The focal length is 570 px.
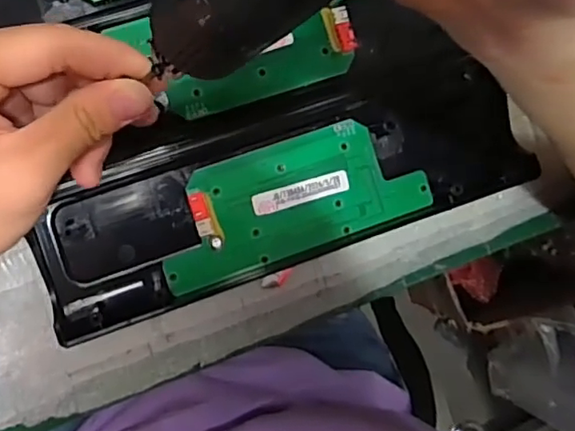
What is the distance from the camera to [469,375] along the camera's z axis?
3.926 feet

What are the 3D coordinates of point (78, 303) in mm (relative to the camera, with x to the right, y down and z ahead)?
(-100, 42, 267)

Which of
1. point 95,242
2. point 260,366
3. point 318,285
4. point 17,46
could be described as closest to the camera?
point 17,46

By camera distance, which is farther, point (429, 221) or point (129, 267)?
point (429, 221)

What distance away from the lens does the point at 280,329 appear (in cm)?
30.5

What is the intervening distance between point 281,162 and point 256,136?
0.020 m

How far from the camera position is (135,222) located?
0.899ft

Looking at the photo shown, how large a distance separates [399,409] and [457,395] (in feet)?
2.714

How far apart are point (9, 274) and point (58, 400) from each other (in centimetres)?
6.7

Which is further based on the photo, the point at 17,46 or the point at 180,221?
the point at 180,221

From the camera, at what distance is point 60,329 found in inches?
9.94

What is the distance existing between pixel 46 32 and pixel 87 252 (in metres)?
0.118

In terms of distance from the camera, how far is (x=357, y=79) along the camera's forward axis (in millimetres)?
299

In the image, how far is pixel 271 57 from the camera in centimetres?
28.1

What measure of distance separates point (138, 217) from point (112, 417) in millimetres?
219

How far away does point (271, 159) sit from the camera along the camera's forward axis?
282mm

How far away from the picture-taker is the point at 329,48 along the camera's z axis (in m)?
0.285

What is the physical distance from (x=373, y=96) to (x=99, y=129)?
15.3 centimetres

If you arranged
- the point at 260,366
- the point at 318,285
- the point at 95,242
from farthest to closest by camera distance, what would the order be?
the point at 260,366 > the point at 318,285 > the point at 95,242

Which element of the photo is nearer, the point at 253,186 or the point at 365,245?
the point at 253,186

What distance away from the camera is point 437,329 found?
1180 mm

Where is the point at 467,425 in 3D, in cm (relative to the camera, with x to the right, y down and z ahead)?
(34.3, 40.5, 121.1)

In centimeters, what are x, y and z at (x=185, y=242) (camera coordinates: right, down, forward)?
(-5.1, 1.3, 27.8)
